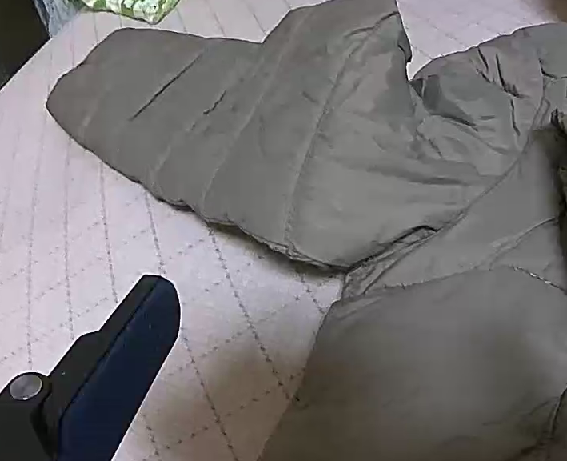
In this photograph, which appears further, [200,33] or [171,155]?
[200,33]

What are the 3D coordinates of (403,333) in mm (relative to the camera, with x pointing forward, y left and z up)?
(185, -45, -41)

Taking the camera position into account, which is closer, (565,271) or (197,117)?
(565,271)

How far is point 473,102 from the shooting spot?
26.9 centimetres

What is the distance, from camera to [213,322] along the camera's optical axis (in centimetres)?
25.2

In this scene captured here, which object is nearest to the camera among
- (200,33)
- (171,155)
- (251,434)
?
(251,434)

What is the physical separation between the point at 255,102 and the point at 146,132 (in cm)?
11.2

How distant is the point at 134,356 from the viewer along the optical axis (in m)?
0.100

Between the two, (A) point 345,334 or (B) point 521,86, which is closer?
(A) point 345,334

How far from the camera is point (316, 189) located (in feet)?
0.700

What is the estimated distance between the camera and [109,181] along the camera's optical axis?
0.357m

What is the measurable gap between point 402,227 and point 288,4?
0.338 meters

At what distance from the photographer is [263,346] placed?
0.772 feet

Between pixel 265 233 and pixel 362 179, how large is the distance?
49 millimetres

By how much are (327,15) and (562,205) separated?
0.597 ft

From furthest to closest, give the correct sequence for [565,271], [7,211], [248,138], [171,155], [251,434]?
1. [7,211]
2. [171,155]
3. [248,138]
4. [251,434]
5. [565,271]

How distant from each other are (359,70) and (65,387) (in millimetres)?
205

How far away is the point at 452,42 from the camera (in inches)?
14.56

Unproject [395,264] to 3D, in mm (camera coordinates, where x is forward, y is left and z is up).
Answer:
(213, -49, -16)

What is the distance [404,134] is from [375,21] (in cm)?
8.1

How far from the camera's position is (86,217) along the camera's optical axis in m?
0.337

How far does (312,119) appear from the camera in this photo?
8.97 inches

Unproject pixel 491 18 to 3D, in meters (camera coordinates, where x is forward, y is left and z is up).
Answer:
(0.388, -0.186, 0.191)
